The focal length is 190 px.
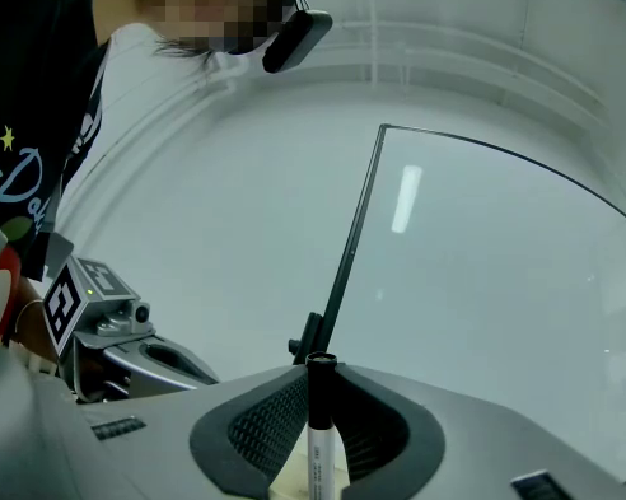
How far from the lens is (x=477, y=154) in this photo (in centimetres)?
38.2

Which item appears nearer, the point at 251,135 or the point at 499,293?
the point at 499,293

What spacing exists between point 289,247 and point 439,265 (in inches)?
21.43

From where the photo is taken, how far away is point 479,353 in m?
0.20

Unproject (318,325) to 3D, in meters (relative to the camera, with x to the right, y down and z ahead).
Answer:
(0.007, 0.107, 0.260)

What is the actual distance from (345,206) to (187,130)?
5.269ft

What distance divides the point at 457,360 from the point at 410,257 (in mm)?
173

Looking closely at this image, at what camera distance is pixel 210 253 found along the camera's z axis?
2.630 feet

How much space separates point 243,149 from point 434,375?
57.19 inches

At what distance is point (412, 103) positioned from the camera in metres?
1.21

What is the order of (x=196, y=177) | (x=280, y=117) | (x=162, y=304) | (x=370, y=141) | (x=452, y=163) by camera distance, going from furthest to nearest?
(x=280, y=117)
(x=196, y=177)
(x=370, y=141)
(x=162, y=304)
(x=452, y=163)

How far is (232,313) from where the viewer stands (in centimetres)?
64.6

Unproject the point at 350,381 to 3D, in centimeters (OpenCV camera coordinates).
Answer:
(1.8, 6.3, 7.9)

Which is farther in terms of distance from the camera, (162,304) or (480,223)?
(162,304)

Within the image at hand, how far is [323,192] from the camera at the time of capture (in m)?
0.84

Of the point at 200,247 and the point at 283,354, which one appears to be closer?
the point at 283,354

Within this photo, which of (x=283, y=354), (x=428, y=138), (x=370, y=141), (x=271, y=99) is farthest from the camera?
(x=271, y=99)

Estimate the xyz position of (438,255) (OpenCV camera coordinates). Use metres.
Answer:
(0.207, 0.005, 0.282)

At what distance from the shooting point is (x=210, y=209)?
3.121 feet

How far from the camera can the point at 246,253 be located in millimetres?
758

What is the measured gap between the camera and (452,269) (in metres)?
0.27

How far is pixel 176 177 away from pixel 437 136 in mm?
1569

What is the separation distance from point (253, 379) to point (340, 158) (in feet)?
3.40
